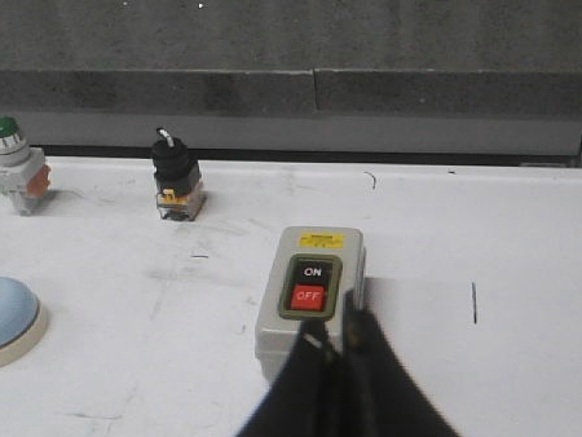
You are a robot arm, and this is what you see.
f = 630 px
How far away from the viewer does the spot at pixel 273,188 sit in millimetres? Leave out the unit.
545
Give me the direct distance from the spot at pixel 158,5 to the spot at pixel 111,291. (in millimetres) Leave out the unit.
335
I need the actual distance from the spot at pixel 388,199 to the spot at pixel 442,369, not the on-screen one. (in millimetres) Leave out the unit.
172
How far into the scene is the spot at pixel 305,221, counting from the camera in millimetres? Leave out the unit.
505
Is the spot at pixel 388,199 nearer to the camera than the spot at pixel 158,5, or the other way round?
spot at pixel 388,199
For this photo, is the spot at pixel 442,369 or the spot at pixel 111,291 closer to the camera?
spot at pixel 442,369
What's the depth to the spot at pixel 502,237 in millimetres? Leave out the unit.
464
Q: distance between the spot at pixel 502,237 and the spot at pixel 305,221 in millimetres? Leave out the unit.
152
